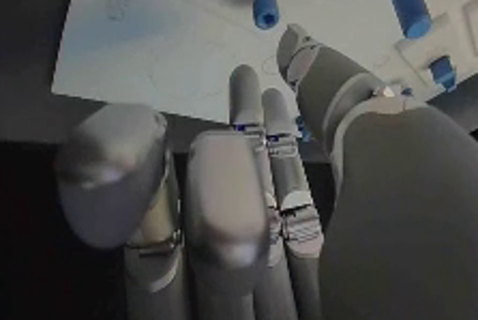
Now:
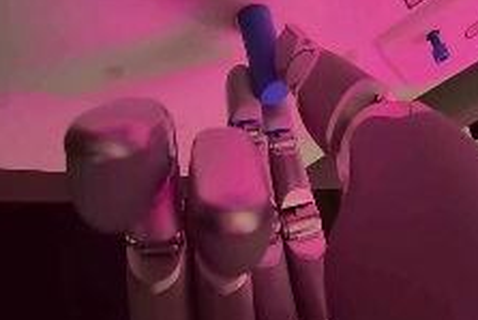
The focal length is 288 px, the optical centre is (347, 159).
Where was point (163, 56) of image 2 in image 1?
out of view
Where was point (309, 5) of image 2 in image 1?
out of view
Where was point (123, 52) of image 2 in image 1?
out of view
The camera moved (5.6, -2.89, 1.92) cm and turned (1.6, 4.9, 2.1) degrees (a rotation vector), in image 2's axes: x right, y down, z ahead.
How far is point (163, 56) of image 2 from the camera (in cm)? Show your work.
Match in image 1: out of view, so can't triangulate
Estimated depth ≈ 13.5 cm
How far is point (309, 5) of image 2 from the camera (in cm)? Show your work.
Match in image 1: out of view, so can't triangulate
Estimated depth ≈ 15.3 cm
